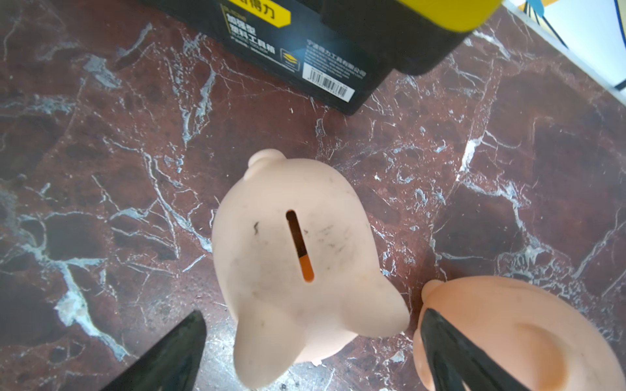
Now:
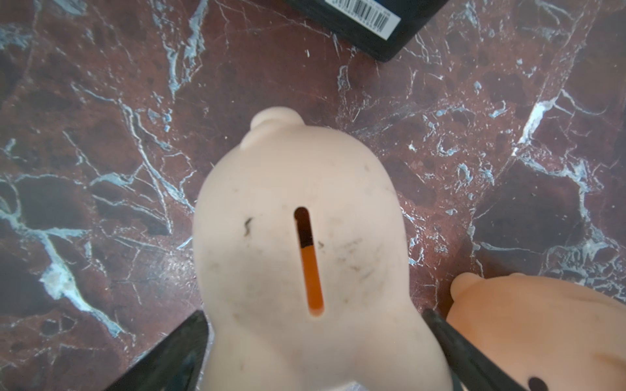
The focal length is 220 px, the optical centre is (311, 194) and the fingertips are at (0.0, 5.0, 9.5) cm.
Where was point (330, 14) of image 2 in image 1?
[307, 85]
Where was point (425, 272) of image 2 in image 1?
[398, 281]
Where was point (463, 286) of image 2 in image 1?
[429, 290]
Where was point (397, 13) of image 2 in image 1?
[351, 87]
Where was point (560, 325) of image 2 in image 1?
[494, 307]
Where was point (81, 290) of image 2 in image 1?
[93, 315]
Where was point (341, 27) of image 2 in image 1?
[316, 93]
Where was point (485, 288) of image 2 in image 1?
[445, 288]
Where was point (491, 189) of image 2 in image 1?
[443, 208]
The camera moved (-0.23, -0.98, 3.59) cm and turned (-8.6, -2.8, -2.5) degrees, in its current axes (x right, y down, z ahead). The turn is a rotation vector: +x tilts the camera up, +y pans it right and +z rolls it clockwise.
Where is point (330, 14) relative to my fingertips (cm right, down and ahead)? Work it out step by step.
Match in image 1: (307, 85)
Lens distortion: small
With the camera's turn undone = (307, 85) rotated by (8.6, 2.8, 2.5) degrees = (324, 40)
Shift in y = 40 - 14 = 26 px
Pixels from centre = 40 - 194 = -154 px
Depth = (focal length · move down - pixels from centre · move ahead) / shift = (220 · (-0.98) - (-154) · 3.59) / 26 = (-215.6 - (-552.86)) / 26 = 337.26 / 26 = 13.0 cm
Right of the camera ≈ 1.1 cm
Down from the camera ≈ -10.1 cm
Offset = (right, down, depth) - fingertips = (1.1, -10.1, 13.0) - (0.0, 5.0, 9.5) = (1.1, -15.1, 3.5) cm
If I closed now, would that point be between the fingertips? no
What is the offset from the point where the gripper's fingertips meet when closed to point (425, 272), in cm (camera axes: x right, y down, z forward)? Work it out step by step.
Match in image 1: (398, 281)
Lens distortion: small
With the camera's turn undone = (398, 281) rotated by (8.6, 2.8, 2.5) degrees = (403, 250)
Shift in x = 403 - 425 = -22 px
Pixels from centre = 403 - 311 = 92 px
Depth = (focal length · move right - pixels from centre · move ahead) / shift = (220 · (-0.23) - 92 · 3.59) / (-22) = (-50.6 - 330.28) / (-22) = -380.88 / (-22) = 17.3 cm
Right of the camera ≈ 8.9 cm
Down from the camera ≈ 5.7 cm
Offset = (right, down, depth) - fingertips = (8.9, 5.7, 17.3) - (0.0, 5.0, 9.5) = (8.9, 0.7, 7.8) cm
If I closed now, would that point be between the fingertips? no
